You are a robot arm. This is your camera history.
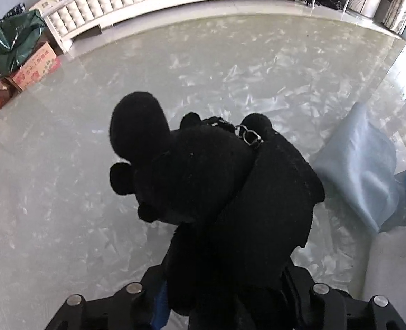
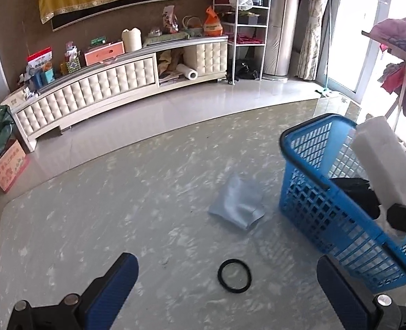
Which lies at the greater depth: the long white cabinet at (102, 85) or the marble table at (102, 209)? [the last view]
Looks like the long white cabinet.

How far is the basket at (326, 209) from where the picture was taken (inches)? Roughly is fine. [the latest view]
That's 9 inches.

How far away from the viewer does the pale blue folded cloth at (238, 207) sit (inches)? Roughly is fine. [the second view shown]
13 inches or so.

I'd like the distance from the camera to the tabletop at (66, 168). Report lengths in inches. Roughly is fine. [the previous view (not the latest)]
Maybe 7 inches.

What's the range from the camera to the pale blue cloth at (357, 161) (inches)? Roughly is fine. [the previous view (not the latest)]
About 5 inches from the camera.

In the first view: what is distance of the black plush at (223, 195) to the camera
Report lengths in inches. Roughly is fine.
It's 3 inches away.

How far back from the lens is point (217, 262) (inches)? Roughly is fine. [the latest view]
11 inches from the camera.

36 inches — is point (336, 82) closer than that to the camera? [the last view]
No.

